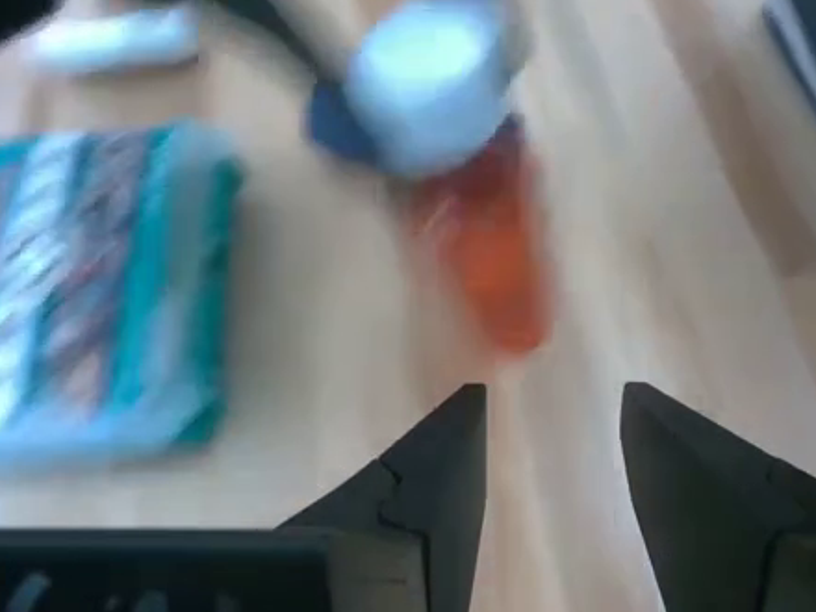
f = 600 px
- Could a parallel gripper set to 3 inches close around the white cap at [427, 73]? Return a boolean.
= True
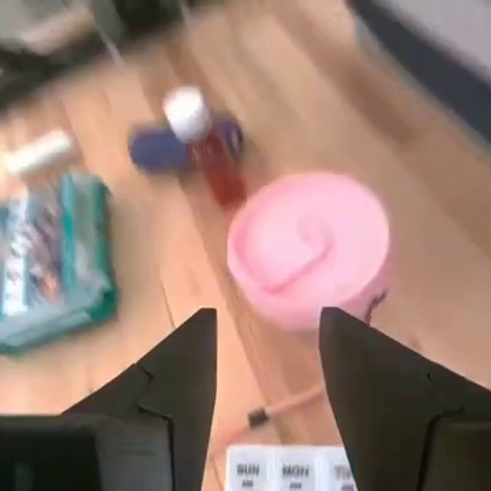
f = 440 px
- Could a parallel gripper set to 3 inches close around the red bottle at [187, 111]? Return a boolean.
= True
